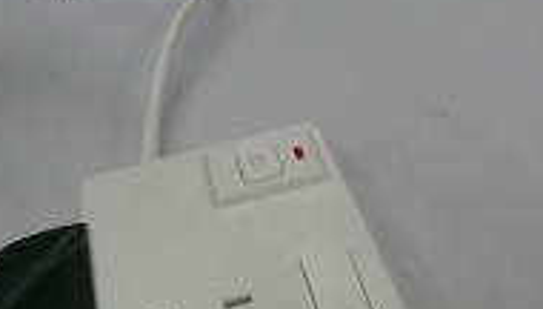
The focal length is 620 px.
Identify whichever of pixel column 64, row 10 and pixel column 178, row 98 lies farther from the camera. Pixel column 64, row 10
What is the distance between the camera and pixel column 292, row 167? Around 7.9 inches
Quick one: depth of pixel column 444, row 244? Around 7.9 inches
